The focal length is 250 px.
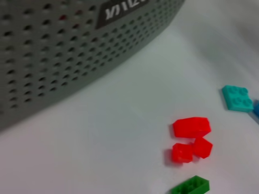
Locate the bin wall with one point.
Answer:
(60,49)

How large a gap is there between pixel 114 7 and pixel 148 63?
142 mm

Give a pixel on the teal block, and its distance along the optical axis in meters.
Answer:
(237, 98), 0.300 meters

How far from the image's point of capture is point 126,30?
201mm

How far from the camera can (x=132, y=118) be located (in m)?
0.247

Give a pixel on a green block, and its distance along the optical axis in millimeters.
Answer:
(190, 186), 220 millimeters

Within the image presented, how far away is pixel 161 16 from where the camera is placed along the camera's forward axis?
25.2 cm

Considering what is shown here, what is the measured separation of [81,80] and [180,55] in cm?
16.0

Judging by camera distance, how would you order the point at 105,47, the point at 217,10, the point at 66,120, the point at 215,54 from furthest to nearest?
the point at 217,10 → the point at 215,54 → the point at 66,120 → the point at 105,47

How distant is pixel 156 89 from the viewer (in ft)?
0.912

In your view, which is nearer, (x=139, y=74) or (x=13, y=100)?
(x=13, y=100)

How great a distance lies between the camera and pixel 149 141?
24.0 centimetres

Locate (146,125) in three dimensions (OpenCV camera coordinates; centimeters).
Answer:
(2.0, 2.7, 24.9)

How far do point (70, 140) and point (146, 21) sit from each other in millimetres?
125

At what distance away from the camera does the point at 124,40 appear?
214mm

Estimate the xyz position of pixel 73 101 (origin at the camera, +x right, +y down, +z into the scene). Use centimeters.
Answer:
(-5.1, 0.3, 23.4)

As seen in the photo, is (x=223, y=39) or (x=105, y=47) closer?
(x=105, y=47)

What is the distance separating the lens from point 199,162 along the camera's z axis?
9.72 inches

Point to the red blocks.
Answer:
(201, 147)

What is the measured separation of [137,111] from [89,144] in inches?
2.48

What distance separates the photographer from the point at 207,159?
0.253m
